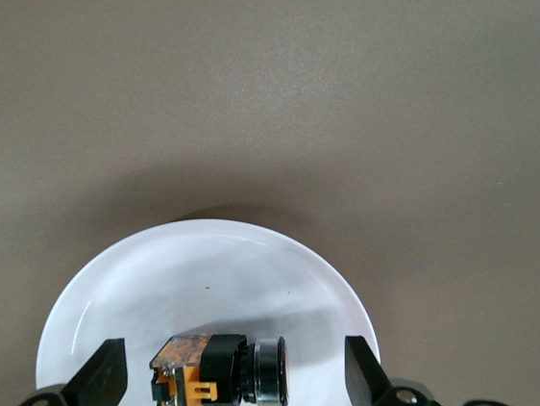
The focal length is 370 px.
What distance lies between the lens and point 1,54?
0.184m

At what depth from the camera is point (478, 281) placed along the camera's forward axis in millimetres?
220

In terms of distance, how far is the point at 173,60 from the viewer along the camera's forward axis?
190mm

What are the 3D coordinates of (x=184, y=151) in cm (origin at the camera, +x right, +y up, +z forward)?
(-4.6, 2.7, 19.8)

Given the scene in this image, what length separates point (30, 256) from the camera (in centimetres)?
20.1

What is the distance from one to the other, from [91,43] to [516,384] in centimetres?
31.5

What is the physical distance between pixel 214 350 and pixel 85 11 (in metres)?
0.184

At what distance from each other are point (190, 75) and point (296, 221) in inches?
3.78

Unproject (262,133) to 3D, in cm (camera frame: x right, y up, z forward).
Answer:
(-0.4, 3.7, 19.9)

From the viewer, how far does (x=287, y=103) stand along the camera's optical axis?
0.649 feet

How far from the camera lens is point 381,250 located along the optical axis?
21.3 cm

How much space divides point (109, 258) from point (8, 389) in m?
0.109

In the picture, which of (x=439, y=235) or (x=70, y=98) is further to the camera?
(x=439, y=235)

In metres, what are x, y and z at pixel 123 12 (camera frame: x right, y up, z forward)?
(-0.074, 0.096, 0.185)

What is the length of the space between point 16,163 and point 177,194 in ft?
0.283

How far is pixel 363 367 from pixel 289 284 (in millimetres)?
90

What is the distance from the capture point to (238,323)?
0.705 ft

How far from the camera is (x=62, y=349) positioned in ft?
0.656

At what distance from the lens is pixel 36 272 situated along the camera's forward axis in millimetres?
203

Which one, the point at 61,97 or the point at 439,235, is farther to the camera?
the point at 439,235
